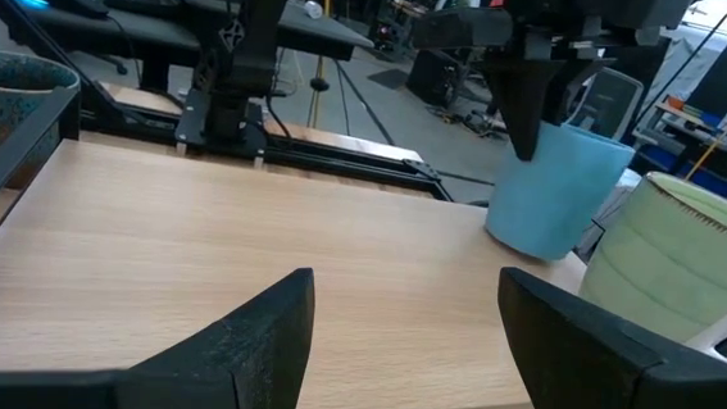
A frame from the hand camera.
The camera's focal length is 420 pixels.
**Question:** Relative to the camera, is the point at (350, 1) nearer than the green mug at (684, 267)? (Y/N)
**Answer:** N

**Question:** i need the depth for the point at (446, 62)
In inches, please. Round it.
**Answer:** Around 157 in

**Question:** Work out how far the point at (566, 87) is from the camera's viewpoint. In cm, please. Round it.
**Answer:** Around 29 cm

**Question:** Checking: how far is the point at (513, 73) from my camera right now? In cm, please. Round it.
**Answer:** Around 28 cm

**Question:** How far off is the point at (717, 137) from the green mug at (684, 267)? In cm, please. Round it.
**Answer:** Around 252 cm

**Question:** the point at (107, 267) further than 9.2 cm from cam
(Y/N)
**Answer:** Y

